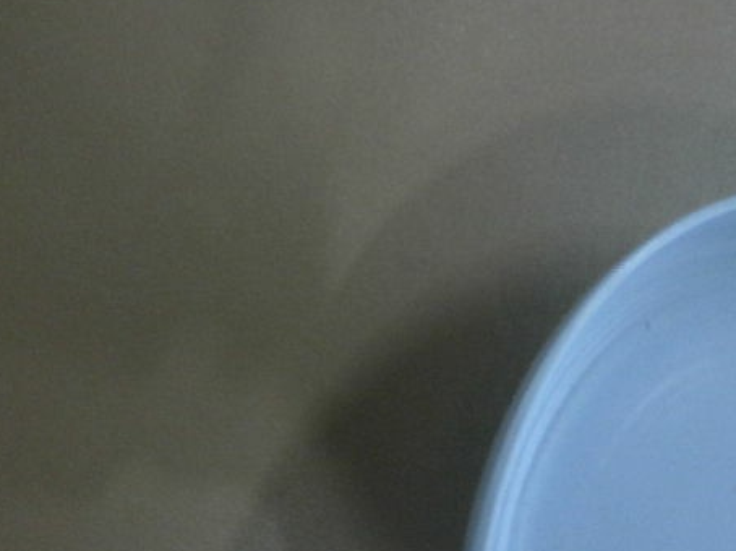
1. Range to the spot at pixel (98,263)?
161 mm
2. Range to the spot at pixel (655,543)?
198 mm
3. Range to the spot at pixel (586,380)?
188 mm
